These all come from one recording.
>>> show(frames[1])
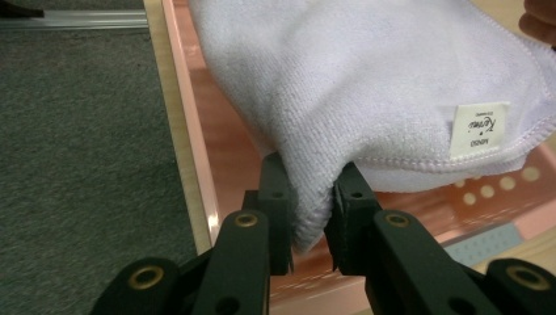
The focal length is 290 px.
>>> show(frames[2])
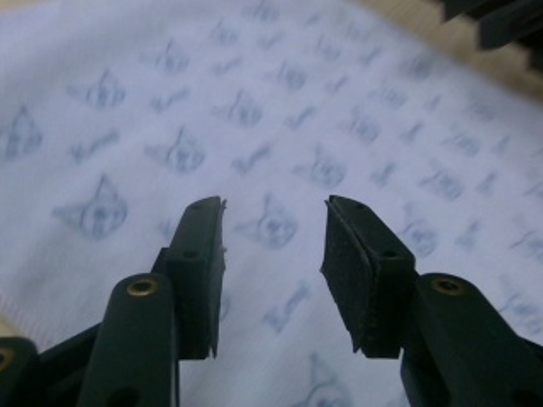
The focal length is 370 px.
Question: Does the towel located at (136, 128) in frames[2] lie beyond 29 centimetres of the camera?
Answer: No.

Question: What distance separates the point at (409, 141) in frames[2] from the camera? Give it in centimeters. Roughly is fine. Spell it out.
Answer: Twenty-seven centimetres.

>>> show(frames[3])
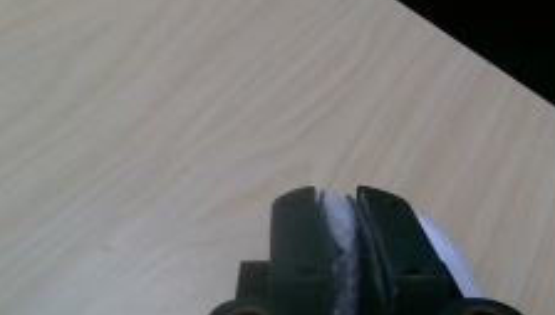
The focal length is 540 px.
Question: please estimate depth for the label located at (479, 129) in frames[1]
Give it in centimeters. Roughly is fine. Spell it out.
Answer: Thirteen centimetres.

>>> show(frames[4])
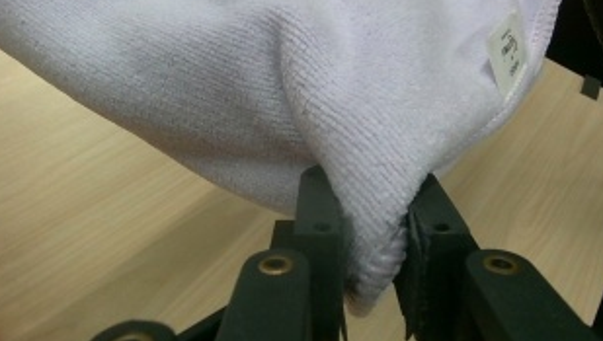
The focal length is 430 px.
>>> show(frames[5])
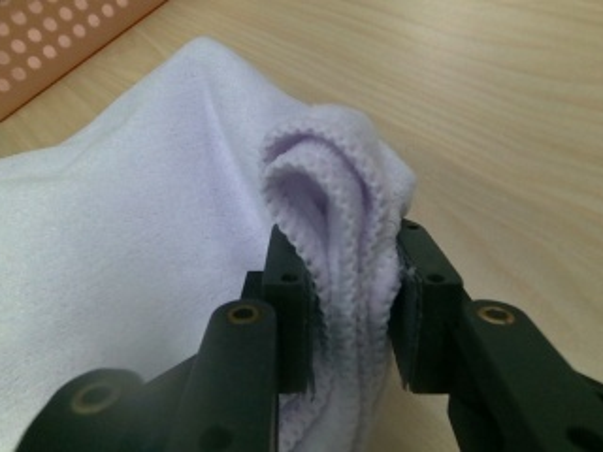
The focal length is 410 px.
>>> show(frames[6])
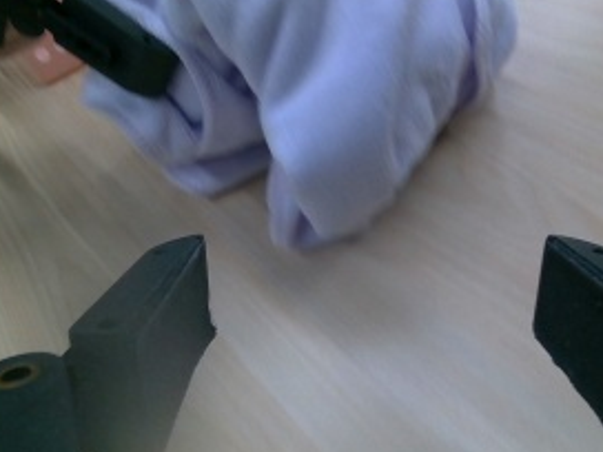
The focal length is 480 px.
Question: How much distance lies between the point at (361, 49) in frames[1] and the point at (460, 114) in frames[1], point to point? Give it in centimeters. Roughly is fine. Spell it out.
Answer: Five centimetres.

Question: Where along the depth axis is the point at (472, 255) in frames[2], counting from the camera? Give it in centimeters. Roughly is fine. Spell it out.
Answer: Twenty-three centimetres.

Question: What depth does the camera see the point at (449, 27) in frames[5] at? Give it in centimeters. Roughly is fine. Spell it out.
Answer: Twenty-five centimetres.

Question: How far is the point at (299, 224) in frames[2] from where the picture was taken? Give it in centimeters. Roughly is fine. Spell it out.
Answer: Twenty centimetres.

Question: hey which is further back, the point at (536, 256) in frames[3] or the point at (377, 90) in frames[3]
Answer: The point at (377, 90) in frames[3].

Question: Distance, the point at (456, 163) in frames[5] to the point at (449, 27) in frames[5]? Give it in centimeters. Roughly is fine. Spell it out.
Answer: Eleven centimetres.

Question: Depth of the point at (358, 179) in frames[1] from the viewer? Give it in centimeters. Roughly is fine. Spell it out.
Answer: Nine centimetres.

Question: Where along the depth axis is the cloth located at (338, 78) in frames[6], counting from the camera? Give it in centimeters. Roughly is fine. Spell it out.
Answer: Eighteen centimetres.

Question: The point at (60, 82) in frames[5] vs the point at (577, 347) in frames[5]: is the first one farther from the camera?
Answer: Yes.

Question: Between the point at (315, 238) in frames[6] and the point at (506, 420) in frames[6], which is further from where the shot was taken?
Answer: The point at (315, 238) in frames[6].

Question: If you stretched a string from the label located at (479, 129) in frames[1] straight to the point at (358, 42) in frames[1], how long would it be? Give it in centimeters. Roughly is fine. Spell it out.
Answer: Seven centimetres.

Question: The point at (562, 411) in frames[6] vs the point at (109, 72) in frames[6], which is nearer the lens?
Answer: The point at (562, 411) in frames[6].

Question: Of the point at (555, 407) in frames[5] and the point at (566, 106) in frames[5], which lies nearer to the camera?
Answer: The point at (555, 407) in frames[5].

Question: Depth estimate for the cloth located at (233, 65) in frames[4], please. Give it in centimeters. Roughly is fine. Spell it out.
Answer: Ten centimetres.

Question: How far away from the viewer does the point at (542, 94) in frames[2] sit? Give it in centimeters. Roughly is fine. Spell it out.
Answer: Thirty-eight centimetres.

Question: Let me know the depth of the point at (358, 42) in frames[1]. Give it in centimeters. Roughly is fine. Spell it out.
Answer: Twelve centimetres.

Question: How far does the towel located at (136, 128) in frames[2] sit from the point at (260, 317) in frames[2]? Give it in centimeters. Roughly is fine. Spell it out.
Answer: Thirteen centimetres.

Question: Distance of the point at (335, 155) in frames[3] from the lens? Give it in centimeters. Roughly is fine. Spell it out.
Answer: Thirty centimetres.

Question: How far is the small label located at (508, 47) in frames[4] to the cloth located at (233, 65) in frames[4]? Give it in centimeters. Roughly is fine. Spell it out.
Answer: Eight centimetres.

